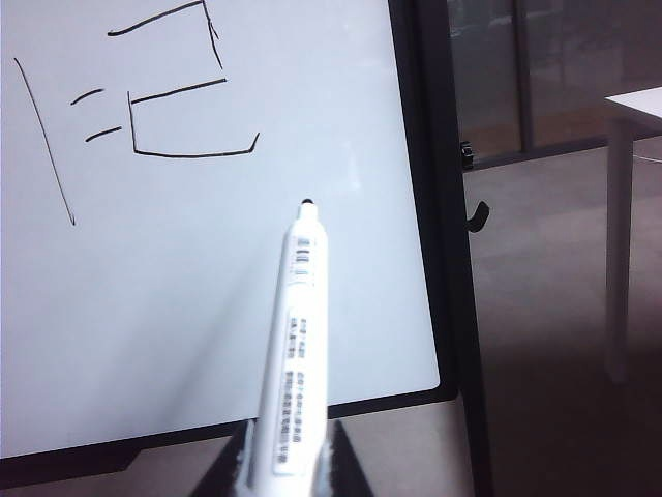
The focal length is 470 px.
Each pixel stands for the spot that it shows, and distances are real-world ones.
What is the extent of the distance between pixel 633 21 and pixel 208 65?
3.04m

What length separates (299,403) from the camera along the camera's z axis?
9.7cm

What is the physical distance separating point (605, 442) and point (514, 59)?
7.470 feet

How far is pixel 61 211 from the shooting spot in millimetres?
379

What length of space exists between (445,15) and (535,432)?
3.591 feet

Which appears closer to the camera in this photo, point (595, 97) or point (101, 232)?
point (101, 232)

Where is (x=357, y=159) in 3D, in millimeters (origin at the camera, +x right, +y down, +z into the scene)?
(16, -67, 363)

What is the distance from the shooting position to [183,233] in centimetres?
38.5

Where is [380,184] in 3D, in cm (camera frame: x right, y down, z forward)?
(3.4, -4.9, 37.0)

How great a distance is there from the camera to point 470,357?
1.358 ft

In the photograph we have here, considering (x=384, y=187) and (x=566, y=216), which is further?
(x=566, y=216)

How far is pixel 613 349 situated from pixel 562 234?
88.9 centimetres

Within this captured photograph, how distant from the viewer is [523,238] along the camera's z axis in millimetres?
2046

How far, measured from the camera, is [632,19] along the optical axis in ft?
8.44

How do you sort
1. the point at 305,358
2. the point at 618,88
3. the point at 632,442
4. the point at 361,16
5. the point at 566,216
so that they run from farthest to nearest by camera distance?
the point at 618,88 → the point at 566,216 → the point at 632,442 → the point at 361,16 → the point at 305,358

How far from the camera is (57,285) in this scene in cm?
40.4

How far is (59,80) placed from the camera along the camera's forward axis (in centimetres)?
34.2

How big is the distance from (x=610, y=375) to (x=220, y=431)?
1144 millimetres

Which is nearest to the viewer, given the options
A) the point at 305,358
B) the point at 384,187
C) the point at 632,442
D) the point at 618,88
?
the point at 305,358

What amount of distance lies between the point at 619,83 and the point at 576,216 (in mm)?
1163

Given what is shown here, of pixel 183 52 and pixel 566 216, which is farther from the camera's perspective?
pixel 566 216

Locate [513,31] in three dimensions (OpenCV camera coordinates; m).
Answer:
(0.987, -1.203, 2.642)

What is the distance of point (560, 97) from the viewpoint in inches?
110.04
